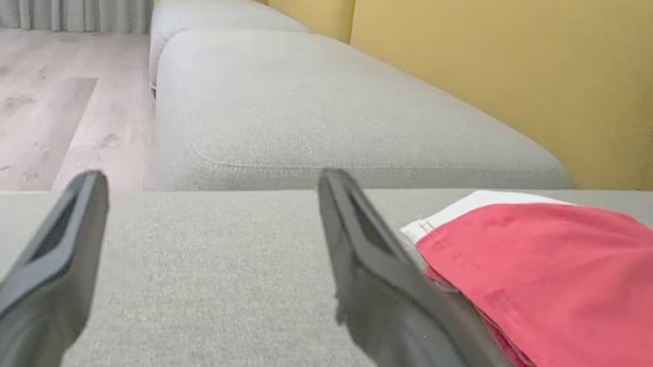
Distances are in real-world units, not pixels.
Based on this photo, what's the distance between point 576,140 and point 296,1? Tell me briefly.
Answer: Estimated: 159.6 cm.
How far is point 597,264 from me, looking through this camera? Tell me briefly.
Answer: 33.0 cm or so.
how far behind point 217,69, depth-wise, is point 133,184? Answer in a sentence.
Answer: Point 133,184 is 31.4 cm farther back.
